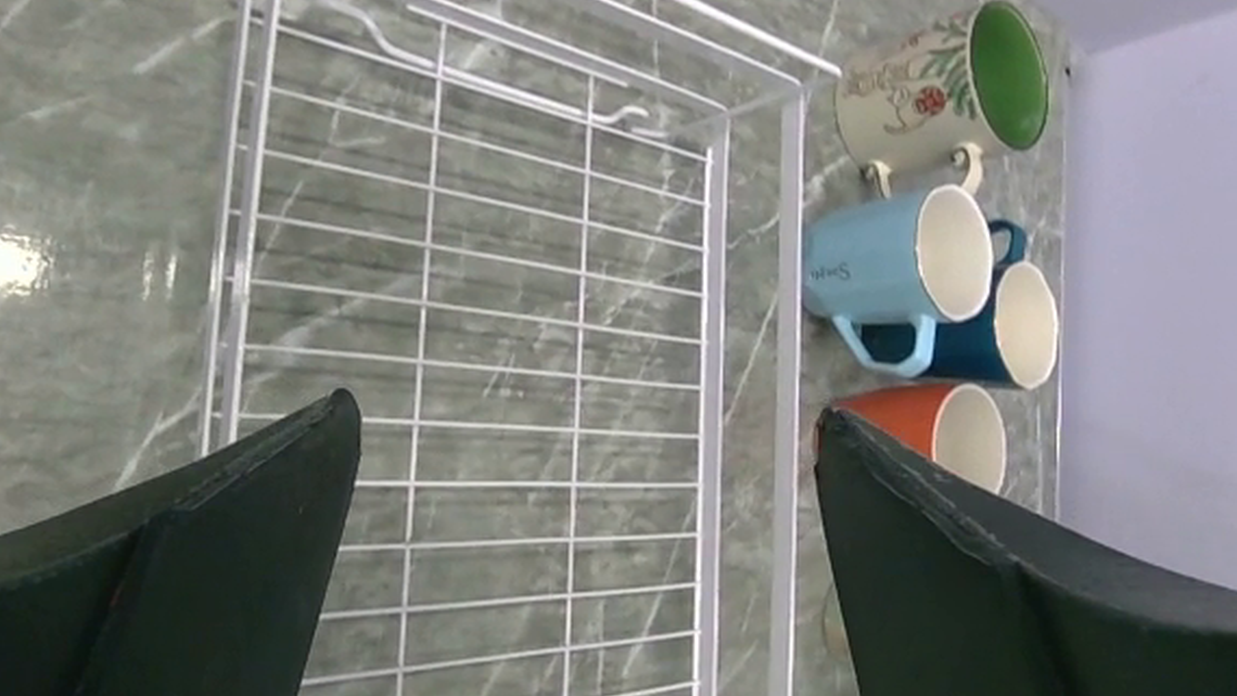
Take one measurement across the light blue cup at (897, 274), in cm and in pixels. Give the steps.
True size ≈ 10.8 cm
Edges: (881, 201), (920, 374)
Size in the image = √((920 − 881)² + (374 − 201)²) = 177 px
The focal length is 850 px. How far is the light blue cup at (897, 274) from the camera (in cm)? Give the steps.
Depth = focal length × true size ÷ size in the image = 850 × 10.8 ÷ 177 = 51.9 cm
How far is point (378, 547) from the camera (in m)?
0.399
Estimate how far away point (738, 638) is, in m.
0.536
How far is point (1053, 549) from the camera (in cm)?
8.5
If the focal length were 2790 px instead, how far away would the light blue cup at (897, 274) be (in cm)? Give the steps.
Depth = focal length × true size ÷ size in the image = 2790 × 10.8 ÷ 177 = 170.2 cm
